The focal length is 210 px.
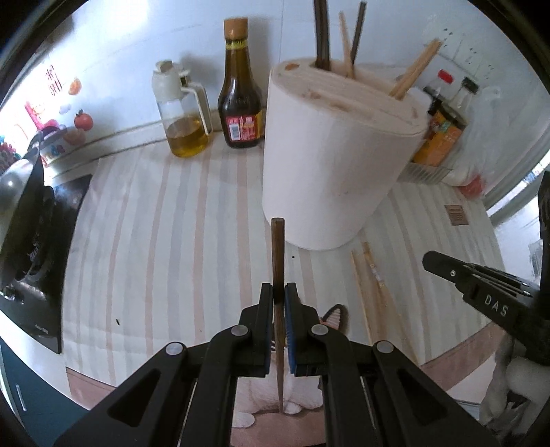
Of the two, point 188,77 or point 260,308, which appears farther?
point 188,77

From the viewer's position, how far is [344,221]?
0.211 m

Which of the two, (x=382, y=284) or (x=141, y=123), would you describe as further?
(x=141, y=123)

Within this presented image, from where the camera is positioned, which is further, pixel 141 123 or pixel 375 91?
pixel 141 123

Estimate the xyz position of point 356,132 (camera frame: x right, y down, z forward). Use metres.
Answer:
(0.048, -0.062, 0.112)

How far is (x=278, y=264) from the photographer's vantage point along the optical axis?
111 mm

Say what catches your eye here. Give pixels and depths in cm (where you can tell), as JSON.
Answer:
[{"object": "oil cruet", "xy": [184, 113], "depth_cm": 27.1}, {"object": "stove", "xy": [31, 241]}, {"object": "striped tabletop", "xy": [165, 241], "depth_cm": 27.8}, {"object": "white utensil holder", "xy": [330, 165], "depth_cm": 14.3}, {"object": "dark chopstick", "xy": [277, 261], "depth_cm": 11.1}, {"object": "sauce bottle", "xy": [241, 93], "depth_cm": 25.8}]

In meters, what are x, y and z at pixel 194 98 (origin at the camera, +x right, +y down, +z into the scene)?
(-0.124, -0.203, 0.252)

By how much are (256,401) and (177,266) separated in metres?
0.205

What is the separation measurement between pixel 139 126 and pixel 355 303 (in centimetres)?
51.5

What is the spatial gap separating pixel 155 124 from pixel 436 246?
584mm

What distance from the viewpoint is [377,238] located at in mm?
295

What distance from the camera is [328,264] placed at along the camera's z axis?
0.905 feet

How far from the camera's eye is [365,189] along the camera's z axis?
16.2 centimetres

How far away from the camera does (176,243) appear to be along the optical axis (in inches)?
10.92

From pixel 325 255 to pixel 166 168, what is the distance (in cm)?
31.0

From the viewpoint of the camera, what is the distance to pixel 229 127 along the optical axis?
305 millimetres

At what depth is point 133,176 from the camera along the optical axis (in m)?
0.325
